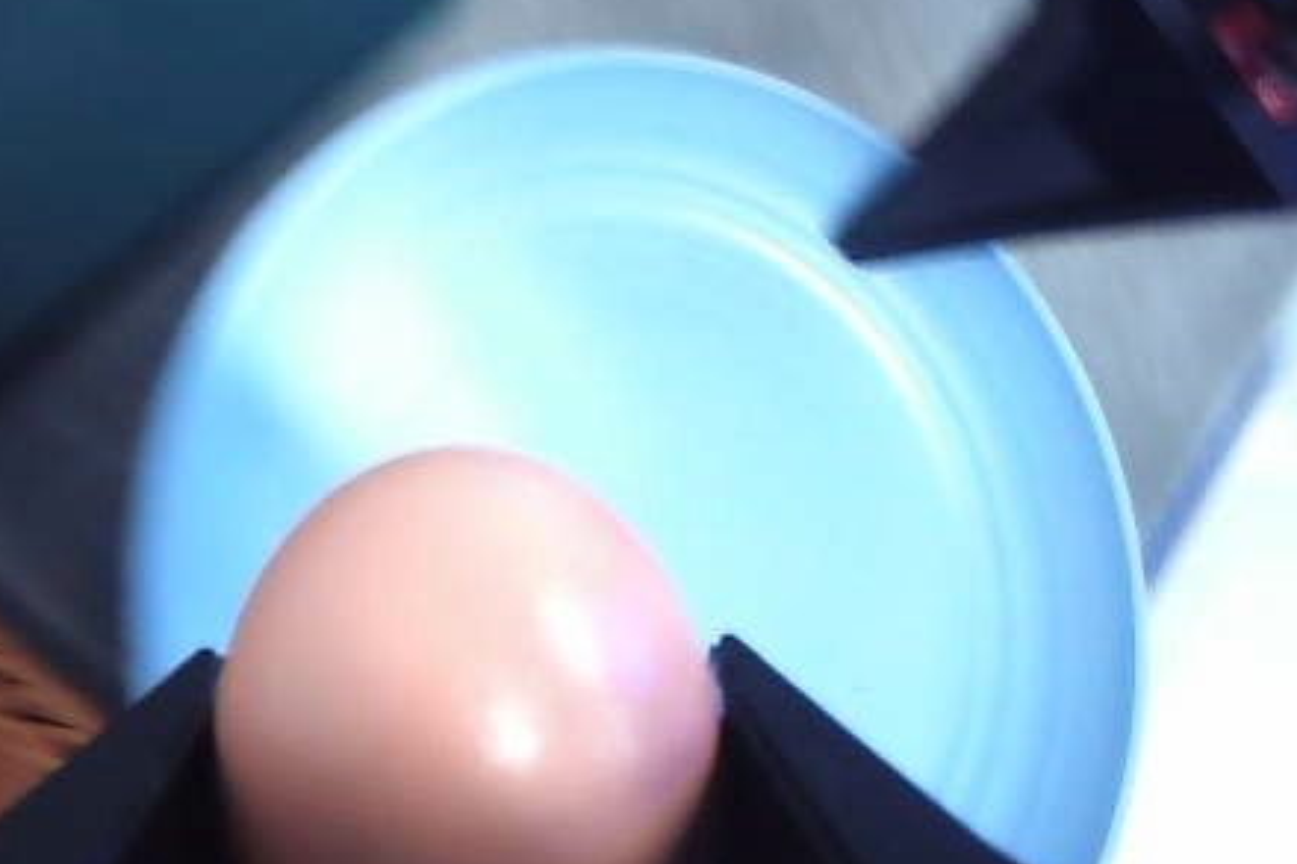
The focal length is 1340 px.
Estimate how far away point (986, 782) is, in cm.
26.7
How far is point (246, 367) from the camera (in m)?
0.248
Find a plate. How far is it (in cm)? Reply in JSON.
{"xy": [564, 255], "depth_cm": 27.6}
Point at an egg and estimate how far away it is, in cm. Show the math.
Position in the image: (467, 703)
Opposite edges: (219, 756), (714, 756)
Size in the image = 714 - 219 = 495 px
Physical size ≈ 3.7 cm
Depth = focal length · physical size / size in the image = 1340 · 3.7 / 495 = 10.0 cm
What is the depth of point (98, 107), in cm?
39.4
